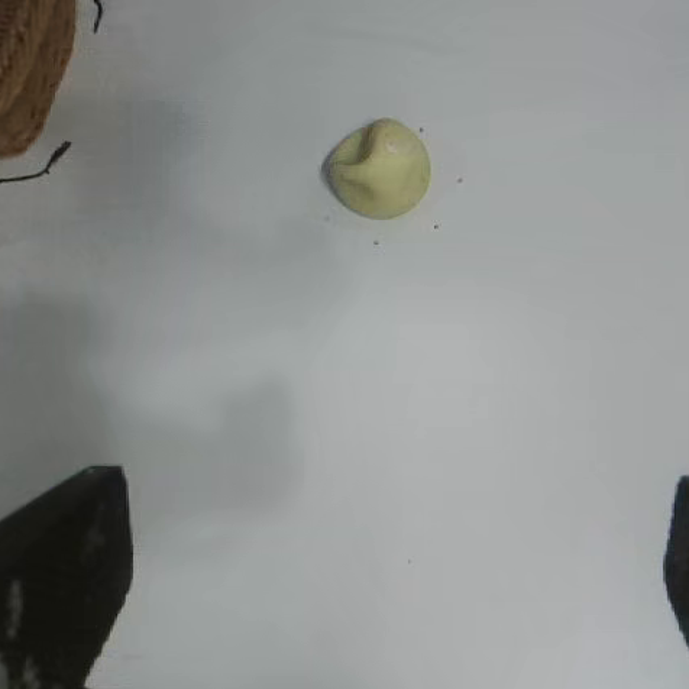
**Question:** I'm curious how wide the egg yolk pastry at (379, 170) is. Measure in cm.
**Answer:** 6.1

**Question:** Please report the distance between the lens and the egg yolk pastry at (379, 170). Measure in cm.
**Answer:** 41.6

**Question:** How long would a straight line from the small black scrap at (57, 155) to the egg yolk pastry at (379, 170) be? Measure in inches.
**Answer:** 7.9

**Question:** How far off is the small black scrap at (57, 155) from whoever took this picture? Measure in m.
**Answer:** 0.452

